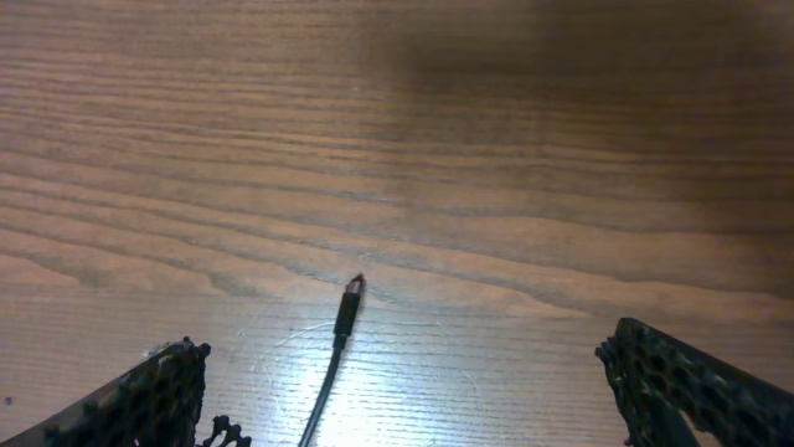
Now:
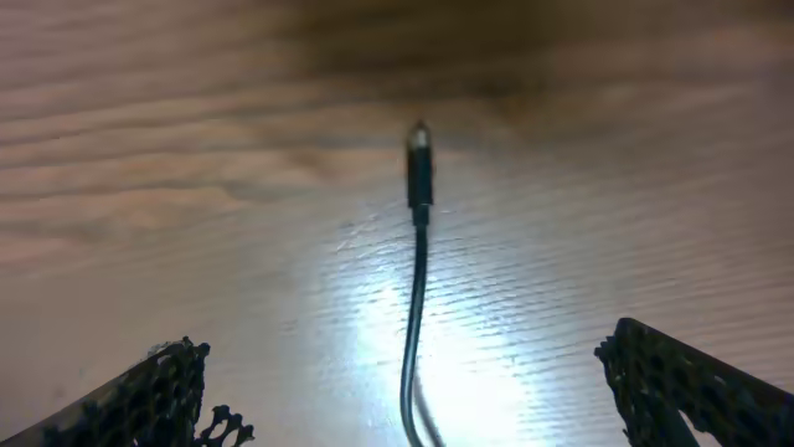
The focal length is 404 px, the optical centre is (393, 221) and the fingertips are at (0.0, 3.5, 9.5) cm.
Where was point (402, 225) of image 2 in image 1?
[329, 340]
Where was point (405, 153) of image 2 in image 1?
[343, 292]
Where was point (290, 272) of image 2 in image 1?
[238, 352]
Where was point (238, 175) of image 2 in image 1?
[224, 270]
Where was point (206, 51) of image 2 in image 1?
[229, 181]
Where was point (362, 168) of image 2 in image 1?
[314, 292]
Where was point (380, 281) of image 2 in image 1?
[302, 377]
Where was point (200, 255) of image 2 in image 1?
[175, 319]
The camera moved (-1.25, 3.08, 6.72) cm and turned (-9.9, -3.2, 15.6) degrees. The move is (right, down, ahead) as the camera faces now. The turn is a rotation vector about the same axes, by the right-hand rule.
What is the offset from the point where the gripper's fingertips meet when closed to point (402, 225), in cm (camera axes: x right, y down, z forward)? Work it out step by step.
Match in image 1: (329, 340)
Lens distortion: small
Corrected for the turn = (329, 340) rotated by (9.9, 3.2, -15.6) degrees = (377, 277)
Disparity in y = 277 − 225 = 52 px
Pixels from centre = 277 − 221 = 56 px
Depth = (focal length × move down − pixels from centre × move ahead) / disparity = (404 × 3.08 − 56 × 6.72) / 52 = (1244.32 − 376.32) / 52 = 868 / 52 = 16.7 cm
Right of the camera = (x − centre x) × depth / focal length = (402 − 393) × 16.7 / 404 = 0.4 cm
Down from the camera = (y − centre y) × depth / focal length = (225 − 221) × 16.7 / 404 = 0.2 cm
From the fingertips = (right, down, depth) − fingertips = (0.4, 0.2, 16.7) − (0.0, 3.5, 9.5) = (0.4, -3.3, 7.2) cm
Between the fingers? no
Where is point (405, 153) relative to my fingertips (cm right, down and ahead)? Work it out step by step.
Match in image 1: (343, 292)
Lens distortion: small
Corrected for the turn = (343, 292) rotated by (9.9, 3.2, -15.6) degrees = (377, 230)
Disparity in y = 230 − 153 = 77 px
Pixels from centre = 230 − 221 = 9 px
Depth = (focal length × move down − pixels from centre × move ahead) / disparity = (404 × 3.08 − 9 × 6.72) / 77 = (1244.32 − 60.48) / 77 = 1183.84 / 77 = 15.4 cm
Right of the camera = (x − centre x) × depth / focal length = (405 − 393) × 15.4 / 404 = 0.5 cm
Down from the camera = (y − centre y) × depth / focal length = (153 − 221) × 15.4 / 404 = -2.6 cm
From the fingertips = (right, down, depth) − fingertips = (0.5, -2.6, 15.4) − (0.0, 3.5, 9.5) = (0.5, -6.1, 5.9) cm
Between the fingers? no
